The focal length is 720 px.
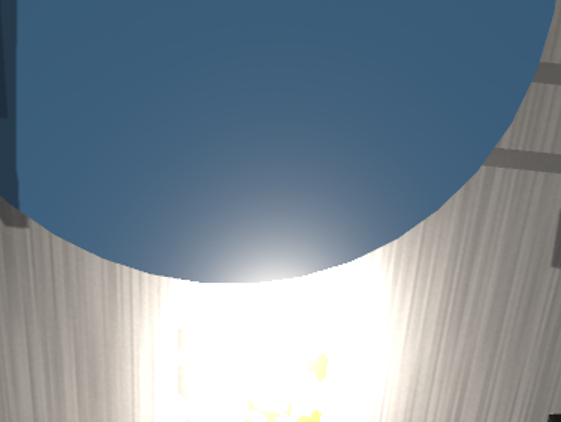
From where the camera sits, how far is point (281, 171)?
0.116 metres

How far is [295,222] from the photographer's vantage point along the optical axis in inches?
4.73

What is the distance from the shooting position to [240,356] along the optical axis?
0.138m

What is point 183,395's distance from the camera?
143mm

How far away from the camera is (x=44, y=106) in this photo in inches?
4.57

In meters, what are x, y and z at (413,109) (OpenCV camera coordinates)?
(0.021, -0.016, 0.110)

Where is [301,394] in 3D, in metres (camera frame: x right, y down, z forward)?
(0.004, 0.035, 0.140)

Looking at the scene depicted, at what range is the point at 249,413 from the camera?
143 millimetres

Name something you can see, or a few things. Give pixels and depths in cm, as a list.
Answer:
- coaster [216, 30]: 10.8 cm

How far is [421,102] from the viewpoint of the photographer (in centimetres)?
10.9

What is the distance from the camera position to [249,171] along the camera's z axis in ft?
0.384
